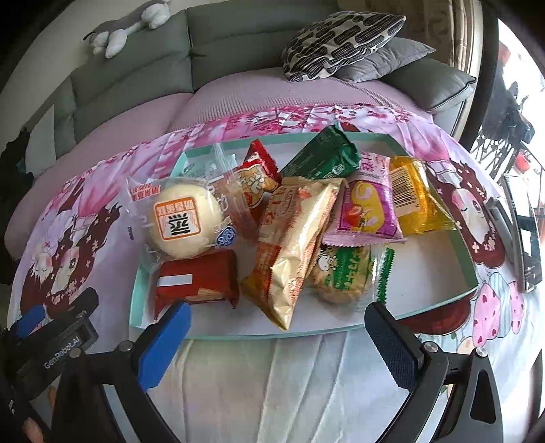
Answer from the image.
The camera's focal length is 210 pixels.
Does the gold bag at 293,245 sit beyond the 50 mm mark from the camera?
yes

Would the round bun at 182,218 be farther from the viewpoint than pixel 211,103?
no

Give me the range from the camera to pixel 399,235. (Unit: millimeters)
142 mm

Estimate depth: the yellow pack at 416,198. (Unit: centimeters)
14.9 cm

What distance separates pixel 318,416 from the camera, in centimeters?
10.3 cm

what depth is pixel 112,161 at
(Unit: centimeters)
33.6 cm

